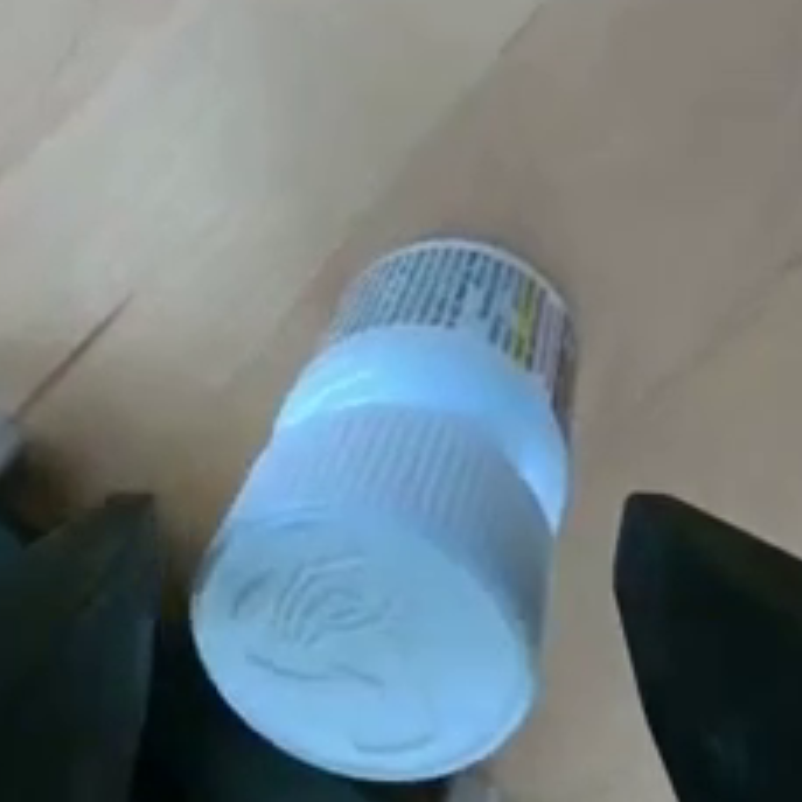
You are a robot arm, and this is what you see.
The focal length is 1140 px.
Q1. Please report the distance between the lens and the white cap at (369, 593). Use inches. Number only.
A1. 4.1

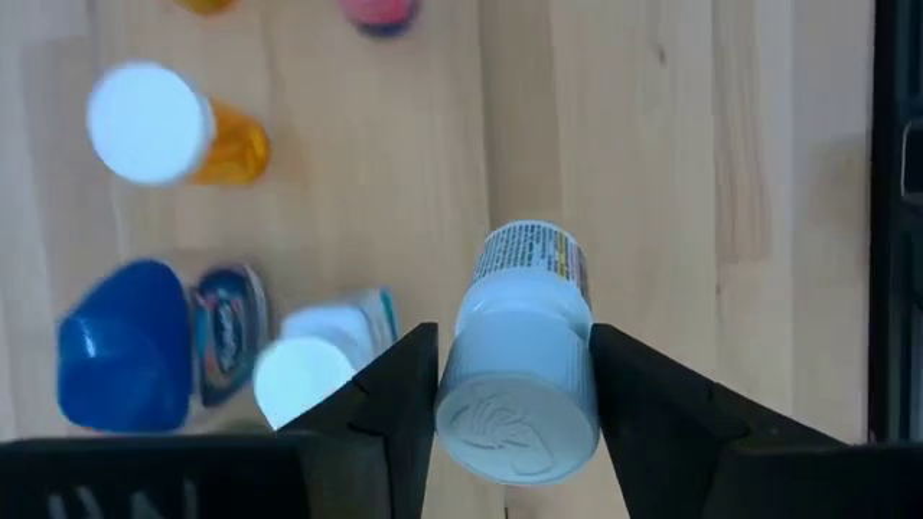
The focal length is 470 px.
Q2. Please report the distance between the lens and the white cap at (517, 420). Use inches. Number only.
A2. 3.4

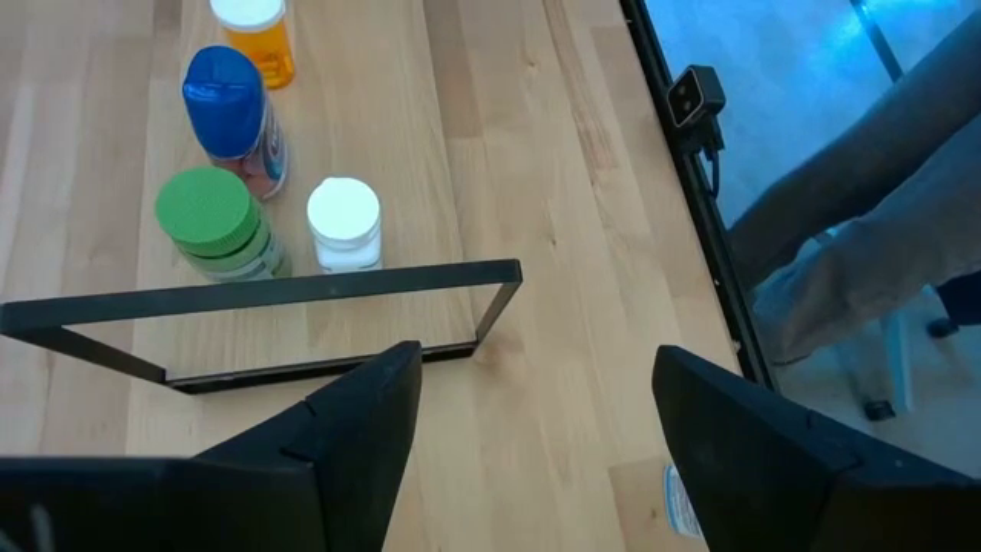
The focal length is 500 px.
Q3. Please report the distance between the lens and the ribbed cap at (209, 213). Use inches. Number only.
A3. 9.8

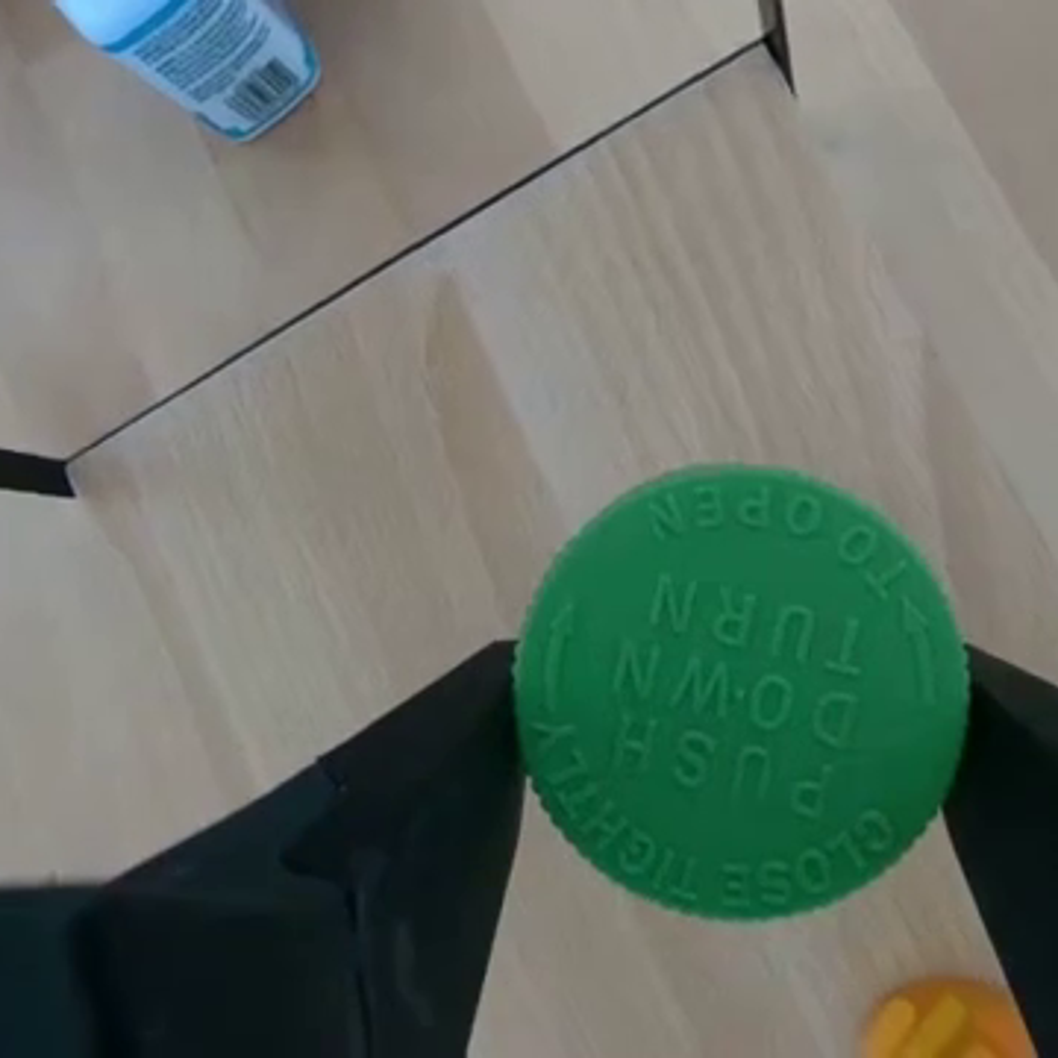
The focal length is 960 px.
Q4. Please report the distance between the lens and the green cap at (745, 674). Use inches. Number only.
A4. 3.5

